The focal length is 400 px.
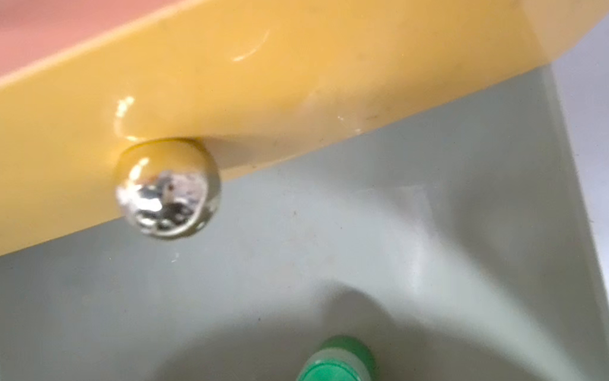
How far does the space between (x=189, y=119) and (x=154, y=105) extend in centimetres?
1.2

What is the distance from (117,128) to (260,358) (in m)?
0.166

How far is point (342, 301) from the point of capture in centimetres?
20.6

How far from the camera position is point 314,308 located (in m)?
0.209

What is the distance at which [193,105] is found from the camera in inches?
2.86

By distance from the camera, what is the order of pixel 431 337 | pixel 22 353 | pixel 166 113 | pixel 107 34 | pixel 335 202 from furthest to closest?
pixel 335 202
pixel 431 337
pixel 22 353
pixel 166 113
pixel 107 34

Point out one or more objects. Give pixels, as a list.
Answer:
- open grey-green drawer (129,339)

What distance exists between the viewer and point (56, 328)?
0.564 ft

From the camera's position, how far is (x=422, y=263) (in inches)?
7.89

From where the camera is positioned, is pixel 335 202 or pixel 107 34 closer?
pixel 107 34

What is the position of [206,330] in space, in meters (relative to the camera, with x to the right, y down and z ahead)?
(-0.052, 0.071, 0.214)

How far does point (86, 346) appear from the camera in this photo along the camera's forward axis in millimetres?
181

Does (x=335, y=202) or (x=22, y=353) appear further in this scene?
(x=335, y=202)

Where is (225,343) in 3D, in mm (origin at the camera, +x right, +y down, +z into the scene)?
(-42, 78, 213)

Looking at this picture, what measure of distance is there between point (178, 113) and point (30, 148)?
0.081 feet

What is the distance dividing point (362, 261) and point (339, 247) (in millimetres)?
14

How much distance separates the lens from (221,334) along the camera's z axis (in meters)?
0.214

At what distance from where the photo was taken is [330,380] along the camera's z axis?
0.547 feet
